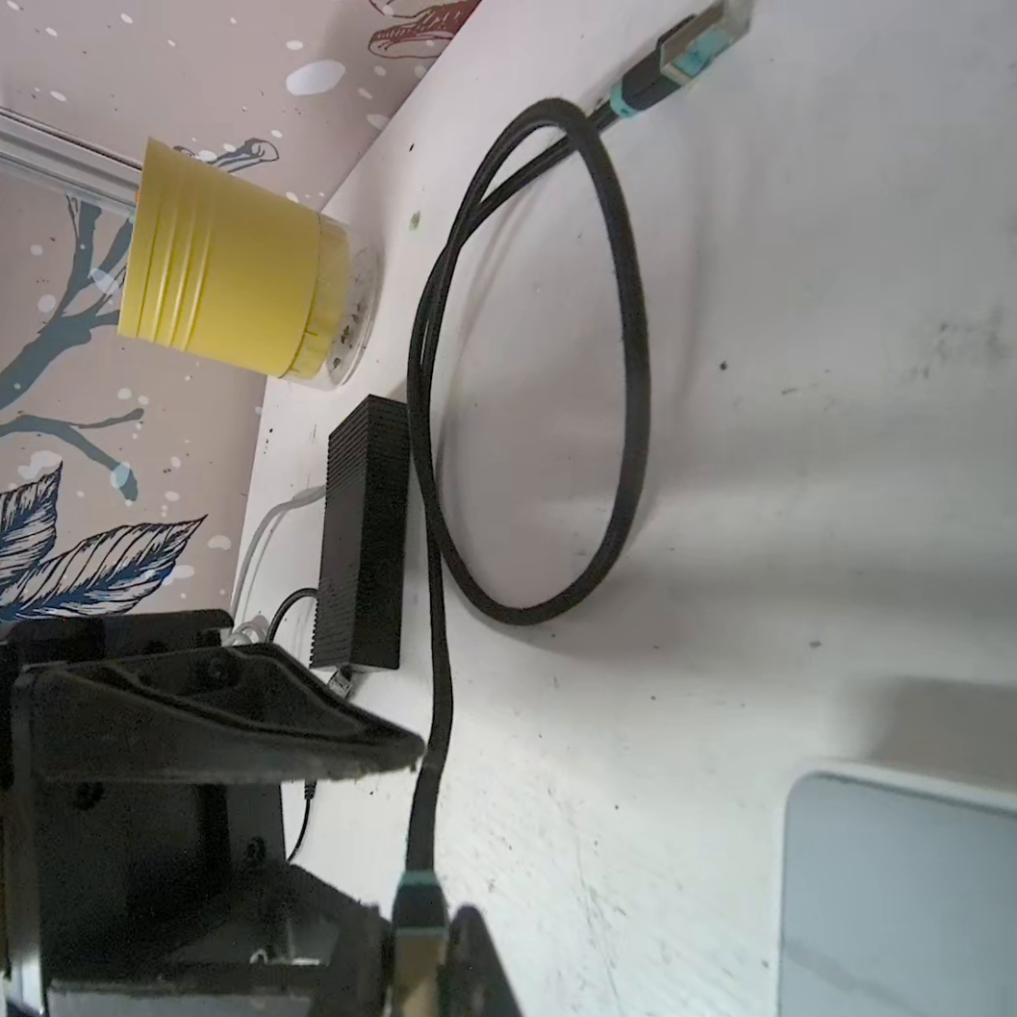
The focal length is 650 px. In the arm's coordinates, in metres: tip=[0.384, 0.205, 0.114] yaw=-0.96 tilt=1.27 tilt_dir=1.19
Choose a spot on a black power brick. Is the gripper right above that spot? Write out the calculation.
Black power brick: pixel (369, 443)
Going straight down, the gripper lands at: (820, 925)
Error right in the picture ≈ -0.171 m
Error up in the picture ≈ 0.218 m
Picture right, in the arm's axes = (cos(yaw), sin(yaw)) = (cos(-0.96), sin(-0.96)) = (0.574, -0.819)
Picture up, in the arm's axes = (-sin(yaw), cos(yaw)) = (0.819, 0.574)
Move = error right · picture right + error up · picture up = -0.171 · (0.574, -0.819) + 0.218 · (0.819, 0.574) = (0.080, 0.265) m
New position = tip + move = (0.384, 0.205) + (0.080, 0.265) = (0.464, 0.470) m
Distance to move = √(0.080² + 0.265²) = 0.277 m
Lined up (within 0.02 m)? 0.277 ≥ 0.02, so no
